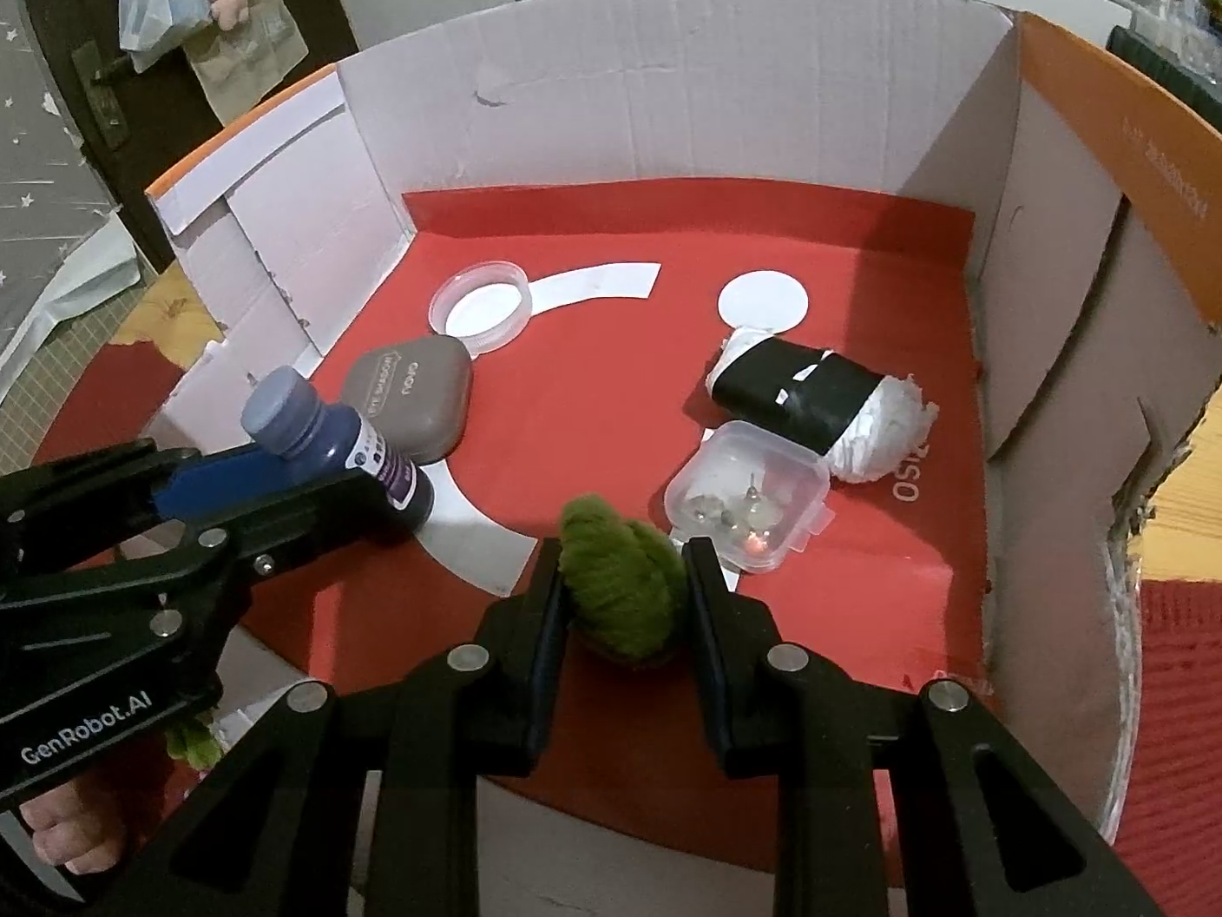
will need to grip the green plush at (624,576), how wide is it
A. 4.7 centimeters B. 19.2 centimeters C. 2.3 centimeters D. 9.5 centimeters
C
I'd like the distance from the camera to the grey case.
A. 9.9 centimeters B. 44.6 centimeters C. 27.0 centimeters D. 16.3 centimeters
D
Which lies at a shorter distance from the camera: the green plush at (624,576) or the black-and-white roll?
A. the green plush B. the black-and-white roll
A
In this image, which is closer: the cardboard box or the dark blue bottle?
A. the cardboard box B. the dark blue bottle
A
